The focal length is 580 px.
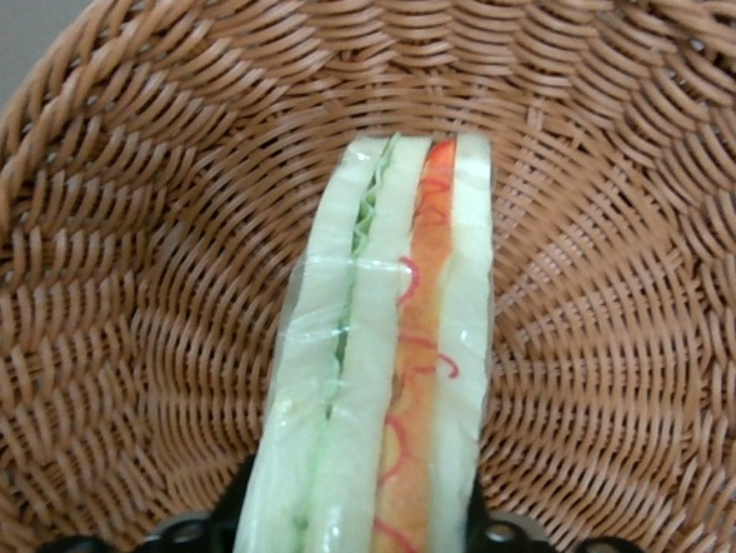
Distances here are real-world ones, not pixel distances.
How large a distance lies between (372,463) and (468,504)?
0.024 m

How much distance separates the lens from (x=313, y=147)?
208mm

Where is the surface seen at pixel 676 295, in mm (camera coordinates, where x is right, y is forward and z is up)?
(111, 200, -7)

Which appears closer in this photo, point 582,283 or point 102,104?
point 102,104

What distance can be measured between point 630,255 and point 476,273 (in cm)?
8.6

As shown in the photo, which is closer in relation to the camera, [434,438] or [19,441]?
[434,438]

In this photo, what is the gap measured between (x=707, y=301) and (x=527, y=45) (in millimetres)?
110

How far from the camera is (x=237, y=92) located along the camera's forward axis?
0.195 metres

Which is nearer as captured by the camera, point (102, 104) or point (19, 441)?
point (102, 104)

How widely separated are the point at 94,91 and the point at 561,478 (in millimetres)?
207

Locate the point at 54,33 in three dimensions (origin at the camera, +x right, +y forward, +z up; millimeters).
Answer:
(-114, 220, 89)

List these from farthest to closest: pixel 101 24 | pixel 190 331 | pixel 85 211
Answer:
pixel 190 331, pixel 85 211, pixel 101 24

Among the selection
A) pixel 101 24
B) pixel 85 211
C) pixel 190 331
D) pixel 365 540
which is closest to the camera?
pixel 365 540

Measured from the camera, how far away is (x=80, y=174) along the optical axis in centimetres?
18.7

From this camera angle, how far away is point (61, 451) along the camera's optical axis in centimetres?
20.7

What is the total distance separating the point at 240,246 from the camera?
0.713ft

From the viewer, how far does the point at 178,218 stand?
217mm

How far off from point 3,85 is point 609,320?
0.241 meters

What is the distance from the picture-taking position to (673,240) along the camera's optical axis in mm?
197

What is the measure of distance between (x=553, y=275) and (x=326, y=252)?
0.095m

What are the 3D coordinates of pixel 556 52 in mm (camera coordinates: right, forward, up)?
(58, 176, 69)

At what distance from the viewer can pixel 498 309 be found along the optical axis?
0.686ft

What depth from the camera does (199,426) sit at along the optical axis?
0.740 feet
